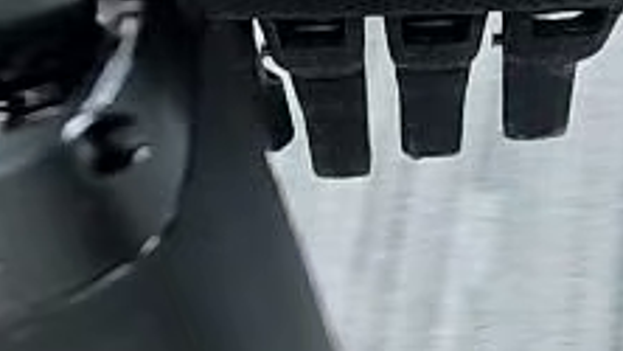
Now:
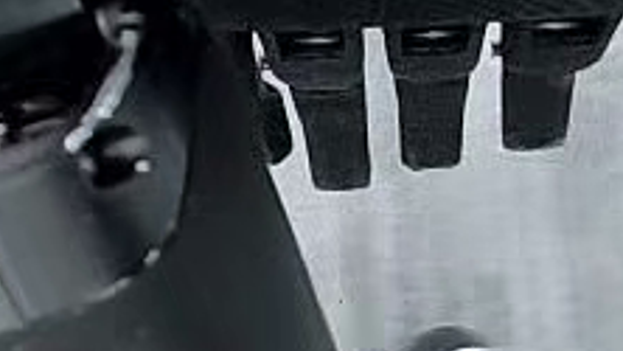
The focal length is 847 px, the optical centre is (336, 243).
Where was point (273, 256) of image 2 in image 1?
on the gripper
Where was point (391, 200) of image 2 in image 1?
out of view
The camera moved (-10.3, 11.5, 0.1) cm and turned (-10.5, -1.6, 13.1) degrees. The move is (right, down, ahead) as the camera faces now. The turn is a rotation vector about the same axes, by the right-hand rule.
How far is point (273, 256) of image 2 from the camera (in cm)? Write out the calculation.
In image 1: it moves with the camera, so can't triangulate
Estimated depth ≈ 7.5 cm
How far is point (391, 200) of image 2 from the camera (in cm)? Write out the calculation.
In image 1: out of view, so can't triangulate
Estimated depth ≈ 60.5 cm
